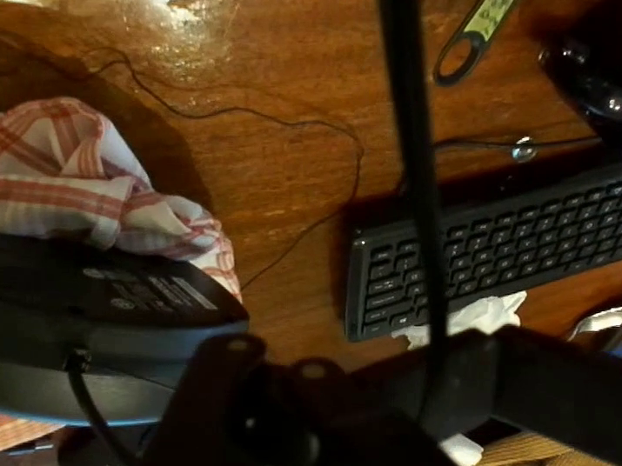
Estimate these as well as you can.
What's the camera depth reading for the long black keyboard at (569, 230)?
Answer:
Looks like 485 mm.
